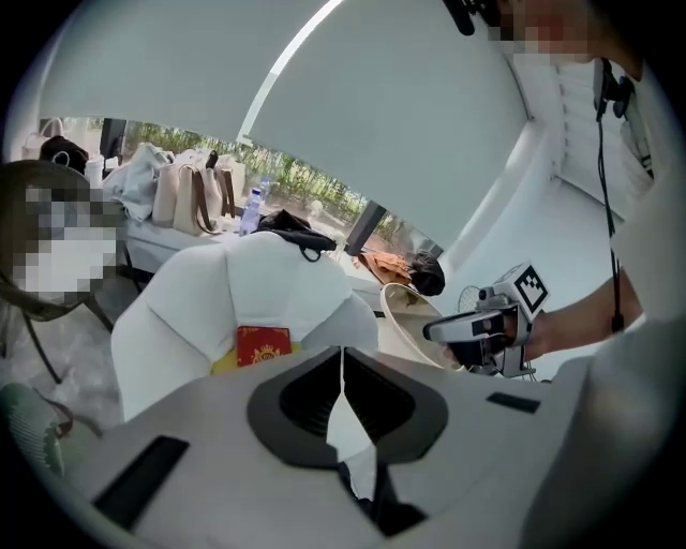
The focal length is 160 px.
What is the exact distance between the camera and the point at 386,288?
0.89 meters

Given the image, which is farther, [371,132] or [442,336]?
[371,132]

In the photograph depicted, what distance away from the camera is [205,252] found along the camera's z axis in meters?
0.38

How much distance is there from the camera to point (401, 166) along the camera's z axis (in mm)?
795

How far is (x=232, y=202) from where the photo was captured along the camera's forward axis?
0.63m

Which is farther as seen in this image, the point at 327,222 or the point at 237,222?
the point at 327,222

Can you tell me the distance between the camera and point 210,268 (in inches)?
14.86

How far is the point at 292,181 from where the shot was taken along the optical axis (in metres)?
1.05

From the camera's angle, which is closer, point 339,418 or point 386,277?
point 339,418

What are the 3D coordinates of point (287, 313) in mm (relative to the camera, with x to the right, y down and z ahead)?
(-199, 154, 555)

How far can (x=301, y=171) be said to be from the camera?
3.329 ft

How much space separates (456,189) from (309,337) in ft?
4.51

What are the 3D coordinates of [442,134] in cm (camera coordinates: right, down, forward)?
(59.3, -82.1, 71.3)

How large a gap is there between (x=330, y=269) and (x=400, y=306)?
2.619ft

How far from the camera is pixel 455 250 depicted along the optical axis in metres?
1.38

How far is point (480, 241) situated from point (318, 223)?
1438 millimetres

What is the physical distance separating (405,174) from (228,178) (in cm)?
92.0

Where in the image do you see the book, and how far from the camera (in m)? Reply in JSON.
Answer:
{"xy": [263, 346], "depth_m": 0.461}
